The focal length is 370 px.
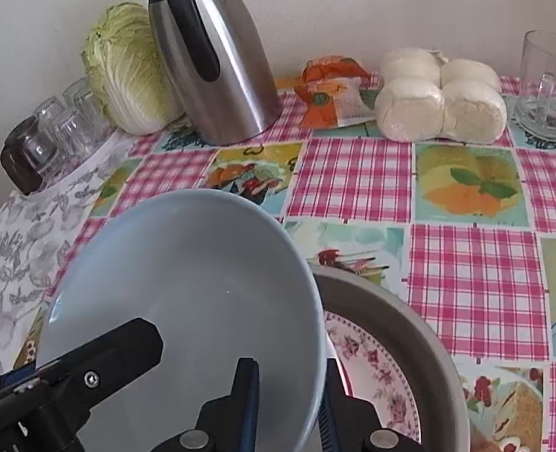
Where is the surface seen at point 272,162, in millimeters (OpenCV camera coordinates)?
(-6, -75, 436)

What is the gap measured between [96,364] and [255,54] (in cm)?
42.5

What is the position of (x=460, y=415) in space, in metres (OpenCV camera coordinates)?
(0.101, 0.101, 0.166)

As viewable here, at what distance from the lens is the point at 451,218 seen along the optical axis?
320mm

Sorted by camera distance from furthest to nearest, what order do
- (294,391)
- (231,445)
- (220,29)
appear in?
1. (220,29)
2. (294,391)
3. (231,445)

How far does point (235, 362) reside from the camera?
12.9 centimetres

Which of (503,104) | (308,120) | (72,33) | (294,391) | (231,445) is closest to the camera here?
(231,445)

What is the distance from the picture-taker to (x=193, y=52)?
0.347m

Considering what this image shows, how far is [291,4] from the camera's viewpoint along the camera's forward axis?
0.502m

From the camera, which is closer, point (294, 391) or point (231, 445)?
point (231, 445)

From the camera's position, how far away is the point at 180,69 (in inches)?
16.46

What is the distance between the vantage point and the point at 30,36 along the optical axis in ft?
1.960

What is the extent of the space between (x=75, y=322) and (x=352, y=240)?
0.834ft

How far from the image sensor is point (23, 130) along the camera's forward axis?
0.545 meters

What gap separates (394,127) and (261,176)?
160 mm

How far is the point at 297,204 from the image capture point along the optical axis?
1.242 ft

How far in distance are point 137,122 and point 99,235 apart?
434 millimetres

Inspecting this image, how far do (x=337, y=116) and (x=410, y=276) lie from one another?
0.718ft

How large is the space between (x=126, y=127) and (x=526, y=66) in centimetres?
55.6

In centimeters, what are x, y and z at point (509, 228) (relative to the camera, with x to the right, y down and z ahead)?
(21.4, -0.4, 29.6)

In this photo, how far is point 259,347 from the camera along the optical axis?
0.125 m

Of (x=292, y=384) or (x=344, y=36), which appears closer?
(x=292, y=384)
